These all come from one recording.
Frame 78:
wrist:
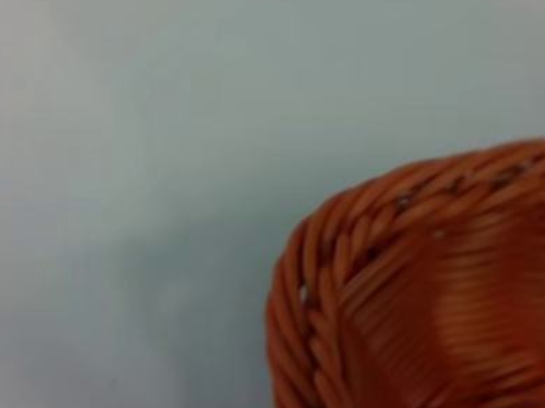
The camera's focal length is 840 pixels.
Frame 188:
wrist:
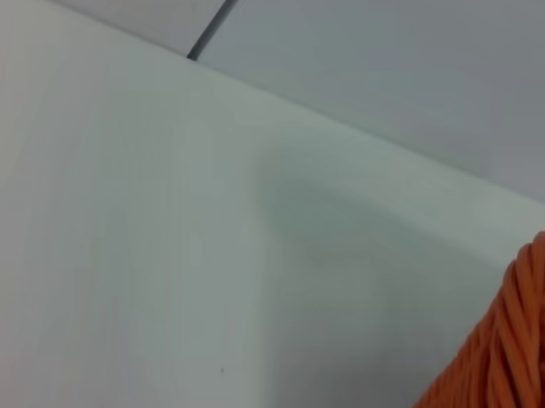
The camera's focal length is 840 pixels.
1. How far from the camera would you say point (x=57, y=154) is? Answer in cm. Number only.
29.6
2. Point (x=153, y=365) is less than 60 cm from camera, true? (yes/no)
yes
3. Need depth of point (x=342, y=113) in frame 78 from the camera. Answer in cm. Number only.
30.1
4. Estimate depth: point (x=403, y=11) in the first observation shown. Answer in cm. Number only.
32.7
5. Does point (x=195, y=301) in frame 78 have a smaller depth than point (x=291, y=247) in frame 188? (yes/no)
yes
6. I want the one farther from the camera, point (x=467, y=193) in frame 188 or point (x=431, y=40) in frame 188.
point (x=467, y=193) in frame 188
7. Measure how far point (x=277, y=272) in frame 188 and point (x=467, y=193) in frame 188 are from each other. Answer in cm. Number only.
13.5
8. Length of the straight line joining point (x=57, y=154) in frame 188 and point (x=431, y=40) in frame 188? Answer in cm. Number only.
15.6
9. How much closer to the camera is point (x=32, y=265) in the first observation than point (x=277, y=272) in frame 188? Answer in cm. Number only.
5.5
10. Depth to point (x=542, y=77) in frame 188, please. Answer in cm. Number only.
36.4
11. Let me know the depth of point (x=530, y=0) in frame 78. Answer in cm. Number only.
33.3
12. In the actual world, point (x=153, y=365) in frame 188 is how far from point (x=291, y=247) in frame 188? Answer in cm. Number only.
8.4
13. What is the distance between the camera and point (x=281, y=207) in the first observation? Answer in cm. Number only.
27.9
